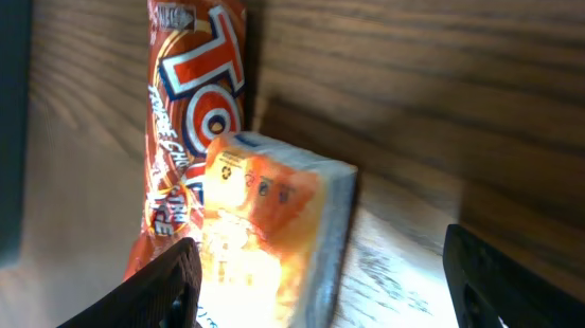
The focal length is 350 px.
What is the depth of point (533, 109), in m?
0.09
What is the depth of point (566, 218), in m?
0.09
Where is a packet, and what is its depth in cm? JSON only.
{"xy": [196, 16], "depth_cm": 11.8}
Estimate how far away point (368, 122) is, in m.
0.12
